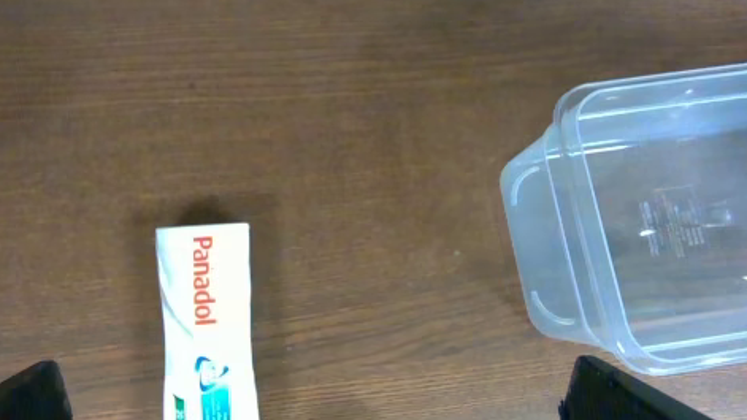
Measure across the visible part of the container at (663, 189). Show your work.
Actual span ~ 13.5 cm
Opposite edges: (658, 75), (694, 369)
Apparent span = sqrt((694 - 658)**2 + (369 - 75)**2) = 296 px
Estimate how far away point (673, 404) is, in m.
0.073
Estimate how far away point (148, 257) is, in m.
0.305
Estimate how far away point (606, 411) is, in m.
0.083
